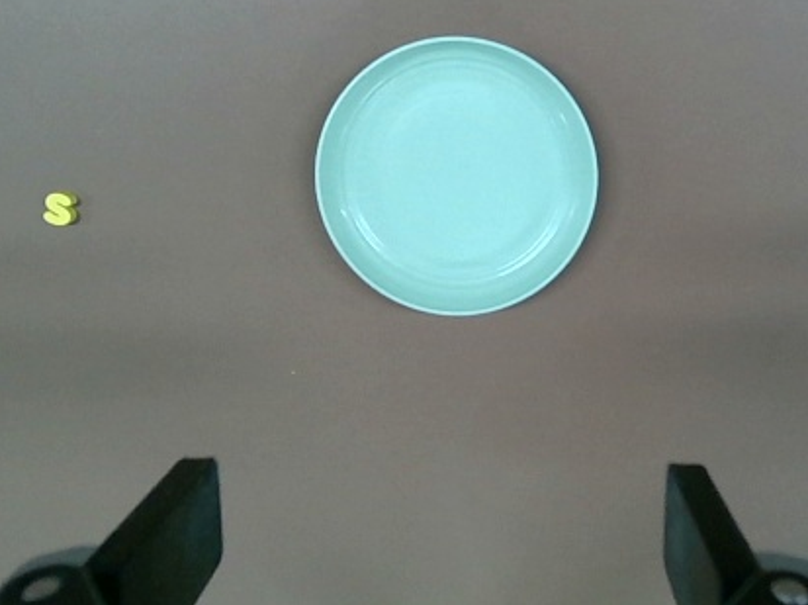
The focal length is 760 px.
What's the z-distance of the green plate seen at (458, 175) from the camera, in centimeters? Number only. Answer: 55.0
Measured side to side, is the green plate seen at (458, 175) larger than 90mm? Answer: Yes.
